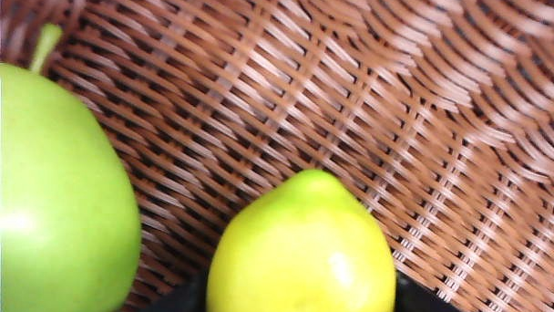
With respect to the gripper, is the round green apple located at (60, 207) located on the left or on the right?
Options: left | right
left
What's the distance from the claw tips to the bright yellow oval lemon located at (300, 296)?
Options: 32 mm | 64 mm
32 mm
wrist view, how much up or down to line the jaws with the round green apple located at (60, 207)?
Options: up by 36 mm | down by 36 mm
up by 36 mm
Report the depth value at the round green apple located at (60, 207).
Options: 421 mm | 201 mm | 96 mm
96 mm
